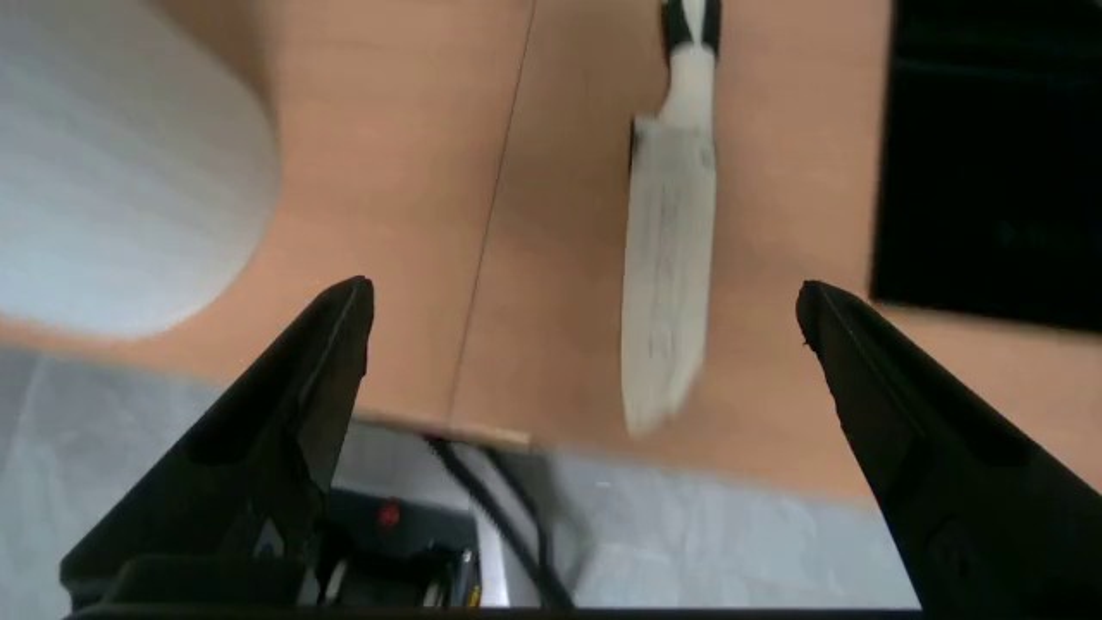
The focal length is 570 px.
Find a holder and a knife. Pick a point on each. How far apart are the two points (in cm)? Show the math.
Holder: at (119, 190), depth ≈ 23.5 cm
Knife: at (670, 259), depth ≈ 30.7 cm
Offset across the image ≈ 24.7 cm
Depth offset = 30.7 − 23.5 = 7.2 cm
Total distance = √(offset across the image² + depth offset²) = √(24.7² + 7.2²) = 25.7 cm
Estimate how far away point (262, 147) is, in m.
0.318
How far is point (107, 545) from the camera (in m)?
0.069
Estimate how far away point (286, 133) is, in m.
0.349
